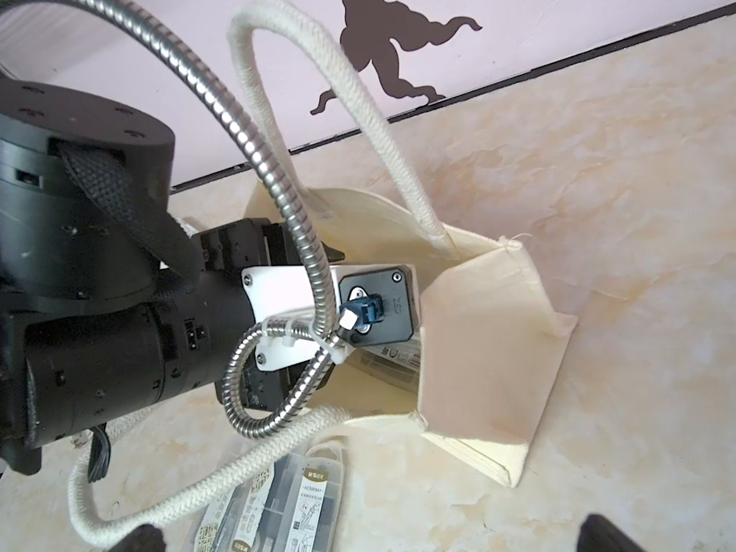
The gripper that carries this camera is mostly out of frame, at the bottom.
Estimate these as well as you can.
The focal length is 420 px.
The separation between the fingertips and the canvas bag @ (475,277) measures 154 millimetres.
